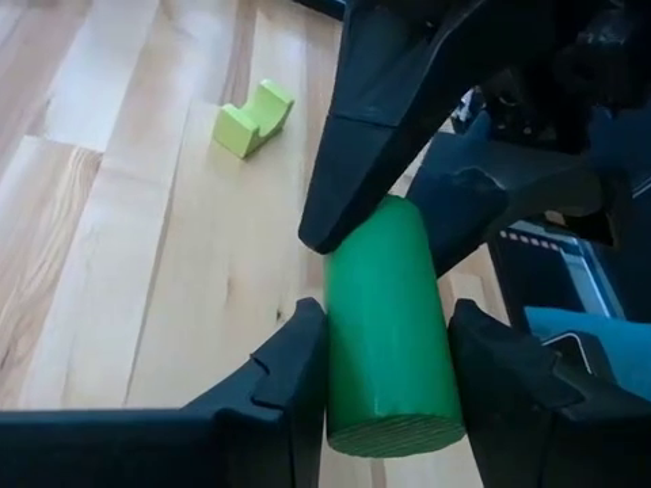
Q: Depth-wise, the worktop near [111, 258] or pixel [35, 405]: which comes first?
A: pixel [35, 405]
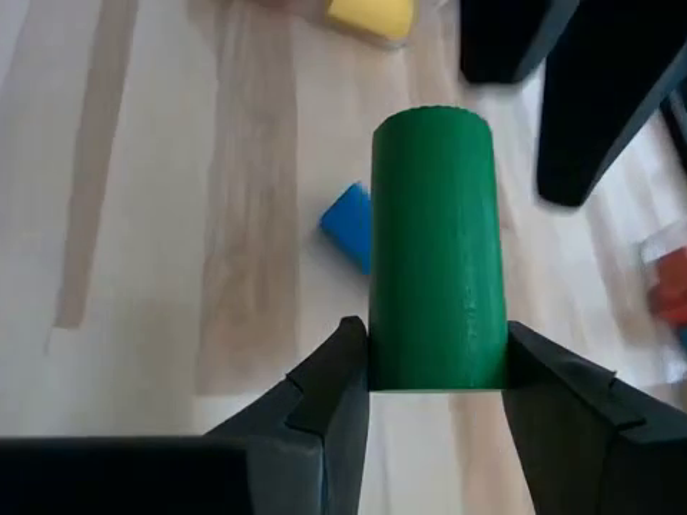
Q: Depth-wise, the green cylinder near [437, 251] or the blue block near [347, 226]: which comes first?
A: the green cylinder
